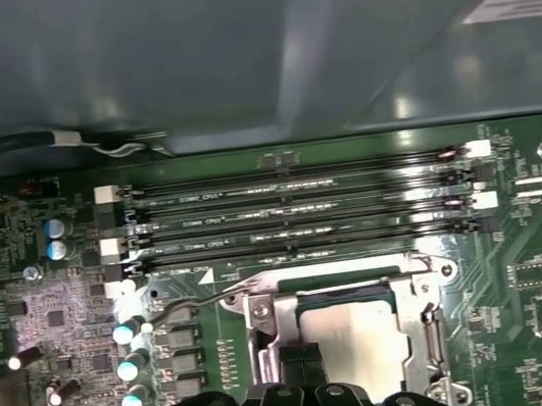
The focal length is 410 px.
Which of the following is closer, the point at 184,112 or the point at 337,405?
the point at 337,405

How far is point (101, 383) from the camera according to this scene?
0.172 meters

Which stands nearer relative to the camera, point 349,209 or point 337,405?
point 337,405

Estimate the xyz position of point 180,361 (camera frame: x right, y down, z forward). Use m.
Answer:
(-0.037, 0.065, 0.166)

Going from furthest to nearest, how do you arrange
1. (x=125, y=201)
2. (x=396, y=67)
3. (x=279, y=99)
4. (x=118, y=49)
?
(x=125, y=201) > (x=279, y=99) > (x=396, y=67) > (x=118, y=49)

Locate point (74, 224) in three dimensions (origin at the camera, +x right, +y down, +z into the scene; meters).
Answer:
(-0.084, 0.009, 0.173)

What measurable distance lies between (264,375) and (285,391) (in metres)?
0.061

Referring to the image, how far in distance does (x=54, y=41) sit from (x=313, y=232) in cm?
12.4

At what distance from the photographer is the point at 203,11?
0.217 ft

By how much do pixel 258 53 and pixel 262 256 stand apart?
0.342 ft

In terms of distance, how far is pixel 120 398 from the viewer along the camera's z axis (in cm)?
17.2

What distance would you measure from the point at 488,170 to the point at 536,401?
0.106 m

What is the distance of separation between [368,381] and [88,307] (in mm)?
122

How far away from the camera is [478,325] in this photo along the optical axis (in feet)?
0.572

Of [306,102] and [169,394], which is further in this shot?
[169,394]

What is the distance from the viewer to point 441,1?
0.065 meters

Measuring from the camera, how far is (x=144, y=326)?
6.79 inches

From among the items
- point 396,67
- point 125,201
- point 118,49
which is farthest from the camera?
point 125,201

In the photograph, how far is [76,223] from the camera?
17.3cm

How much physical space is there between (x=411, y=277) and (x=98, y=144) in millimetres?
134

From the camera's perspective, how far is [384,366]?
167mm

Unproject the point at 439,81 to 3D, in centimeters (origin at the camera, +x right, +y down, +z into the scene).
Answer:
(4.7, -3.4, 11.3)

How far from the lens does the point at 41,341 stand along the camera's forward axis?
172 millimetres
